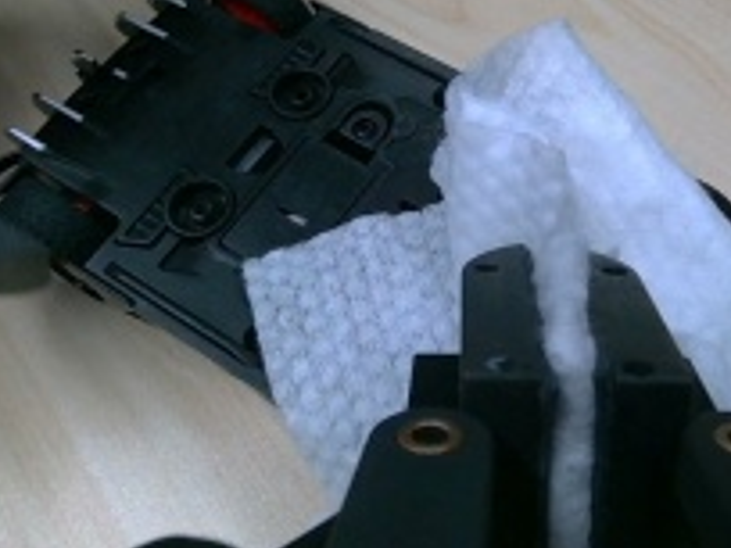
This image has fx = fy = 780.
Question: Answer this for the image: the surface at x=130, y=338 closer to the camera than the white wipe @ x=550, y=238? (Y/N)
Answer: N

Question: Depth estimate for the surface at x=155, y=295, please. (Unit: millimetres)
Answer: 143 millimetres

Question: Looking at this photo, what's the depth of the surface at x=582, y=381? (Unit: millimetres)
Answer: 79 millimetres

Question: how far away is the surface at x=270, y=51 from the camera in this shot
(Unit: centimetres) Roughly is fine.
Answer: 16 centimetres

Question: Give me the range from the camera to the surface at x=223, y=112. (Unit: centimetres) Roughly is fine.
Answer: 16 centimetres

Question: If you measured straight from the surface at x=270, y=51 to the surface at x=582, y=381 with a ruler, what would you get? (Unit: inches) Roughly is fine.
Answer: 4 inches

